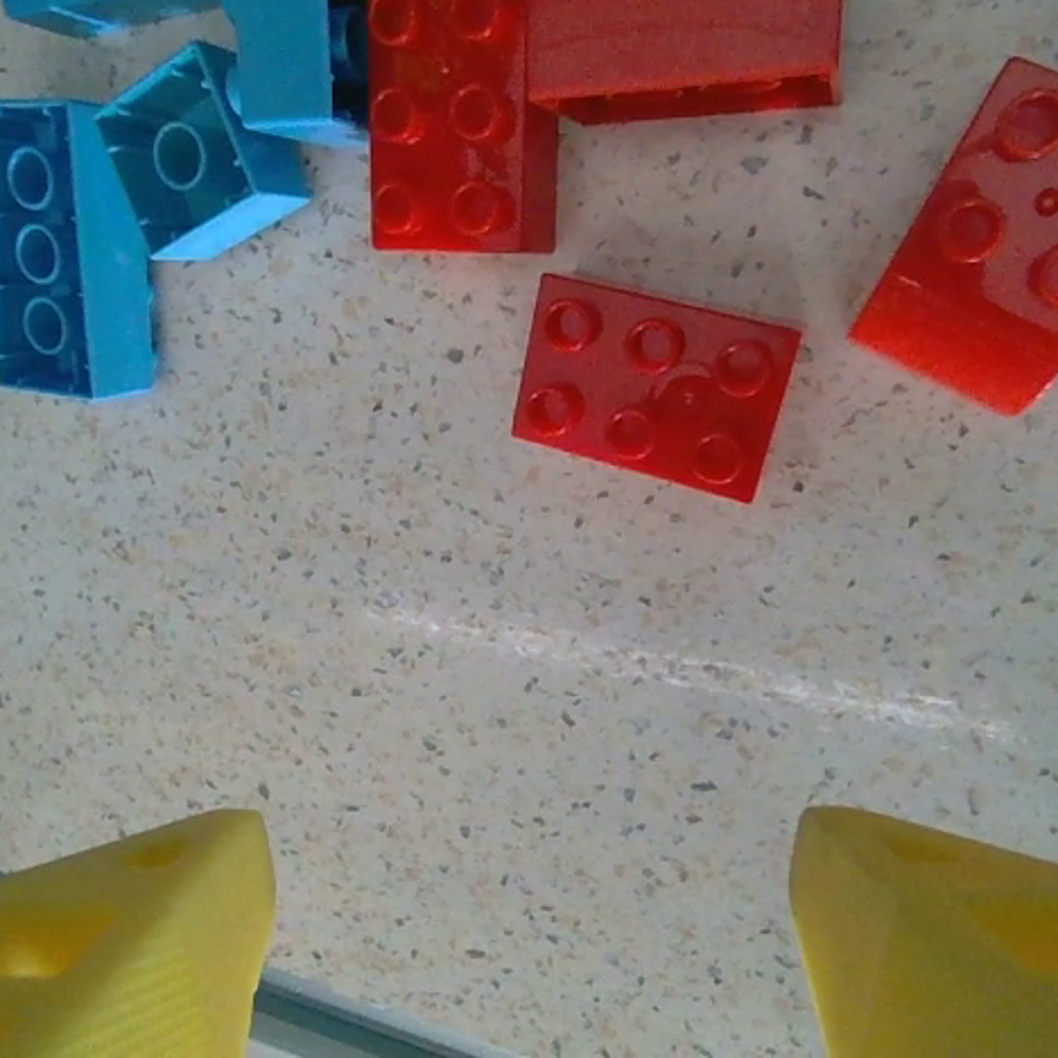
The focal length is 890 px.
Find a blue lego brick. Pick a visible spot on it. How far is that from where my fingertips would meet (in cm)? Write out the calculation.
Where the fingertips would meet: at (529, 853), depth: about 9.3 cm
Blue lego brick: at (64, 249), depth: about 19.7 cm
Ahead = object depth - fingertip depth = 19.7 - 9.3 = 10.4 cm
Right of the fingertips: about -10.3 cm
Down from the fingertips: about -9.6 cm
Total distance = sqrt(ahead^2 + right^2 + down^2) = sqrt(10.4^2 + (-10.3)^2 + (-9.6)^2) = 17.5 cm
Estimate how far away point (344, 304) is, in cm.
19.9
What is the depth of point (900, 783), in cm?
18.3
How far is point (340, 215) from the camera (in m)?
0.194
